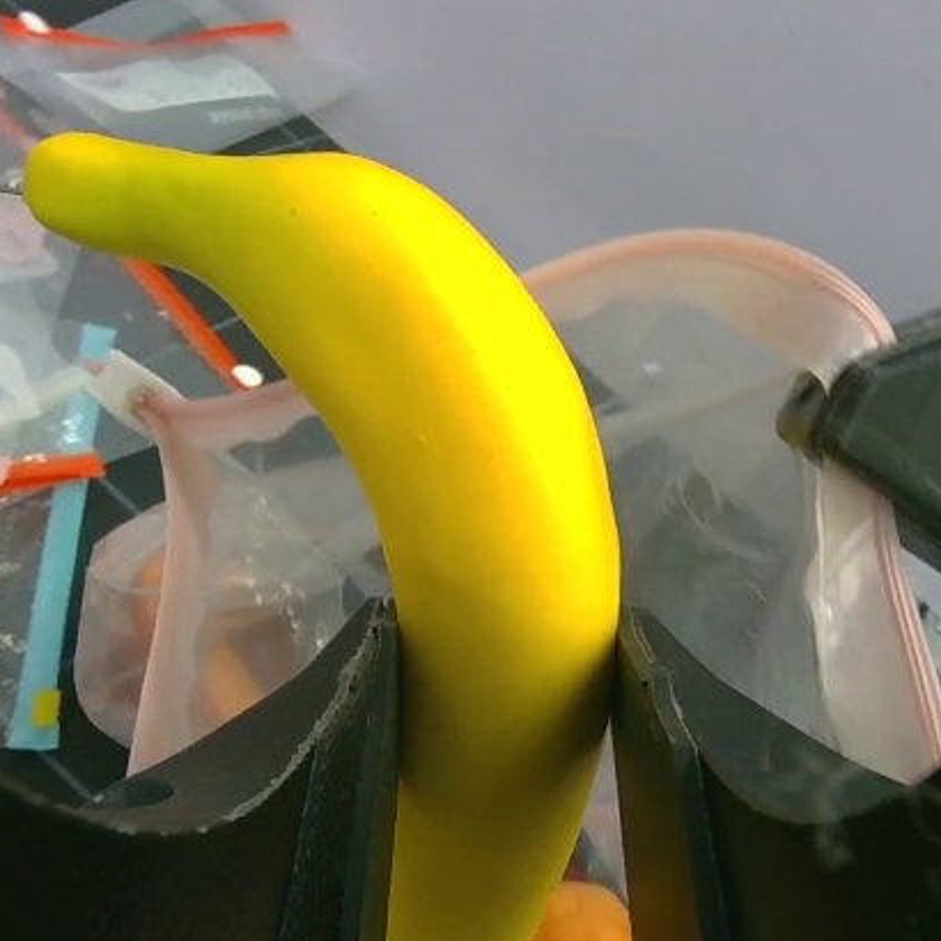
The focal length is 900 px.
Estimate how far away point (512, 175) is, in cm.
69.3
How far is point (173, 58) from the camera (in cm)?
60.7
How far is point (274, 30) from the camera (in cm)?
70.8
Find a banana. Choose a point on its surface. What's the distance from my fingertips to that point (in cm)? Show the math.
Where the fingertips would meet: pixel (509, 629), depth ≈ 14.9 cm
Banana: pixel (407, 331), depth ≈ 11.1 cm
Forward = object depth - fingertip depth = 11.1 - 14.9 = -3.8 cm
Right of the fingertips ≈ -1.2 cm
Down from the fingertips ≈ -4.1 cm
Distance = sqrt(forward^2 + right^2 + down^2) = sqrt((-3.8)^2 + (-1.2)^2 + (-4.1)^2) = 5.7 cm
